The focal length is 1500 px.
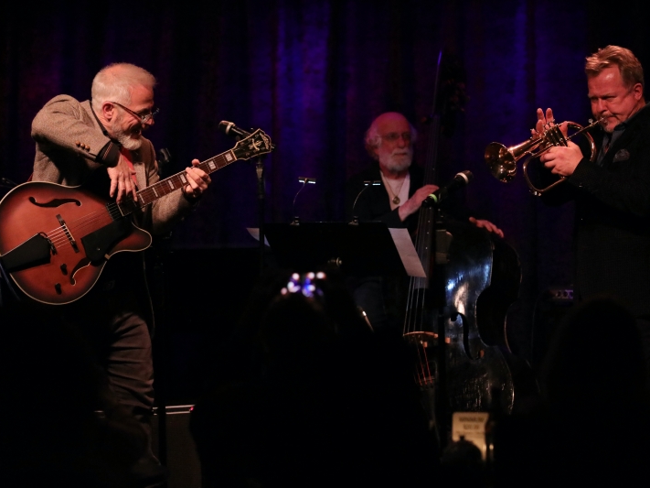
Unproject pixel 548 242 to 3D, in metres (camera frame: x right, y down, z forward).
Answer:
(1.66, -0.01, 11.14)

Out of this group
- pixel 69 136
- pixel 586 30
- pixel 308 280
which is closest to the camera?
pixel 308 280

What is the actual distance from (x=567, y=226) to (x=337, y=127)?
6.19 feet

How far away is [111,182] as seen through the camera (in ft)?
22.3

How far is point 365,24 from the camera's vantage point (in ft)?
37.2

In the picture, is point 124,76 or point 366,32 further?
point 366,32

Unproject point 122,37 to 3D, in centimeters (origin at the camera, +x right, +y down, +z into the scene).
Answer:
(-150, -154, 1117)

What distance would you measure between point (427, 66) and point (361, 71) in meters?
0.51

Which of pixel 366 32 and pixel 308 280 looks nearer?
pixel 308 280

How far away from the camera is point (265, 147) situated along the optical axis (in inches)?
308

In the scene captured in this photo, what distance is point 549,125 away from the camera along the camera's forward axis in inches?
296

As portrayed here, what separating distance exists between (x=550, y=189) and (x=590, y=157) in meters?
0.27

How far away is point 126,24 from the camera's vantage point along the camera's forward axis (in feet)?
36.7

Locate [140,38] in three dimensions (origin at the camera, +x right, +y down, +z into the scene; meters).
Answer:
(-1.38, -1.53, 11.17)

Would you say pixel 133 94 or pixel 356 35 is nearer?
pixel 133 94

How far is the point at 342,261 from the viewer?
7680 mm

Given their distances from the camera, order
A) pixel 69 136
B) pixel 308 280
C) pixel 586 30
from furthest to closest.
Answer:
1. pixel 586 30
2. pixel 69 136
3. pixel 308 280

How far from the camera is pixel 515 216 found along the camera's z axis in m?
11.0

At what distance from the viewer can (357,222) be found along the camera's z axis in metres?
7.36

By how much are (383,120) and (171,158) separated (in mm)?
2366

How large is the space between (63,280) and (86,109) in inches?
38.0

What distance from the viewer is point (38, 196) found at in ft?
22.1

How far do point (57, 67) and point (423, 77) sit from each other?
2722mm
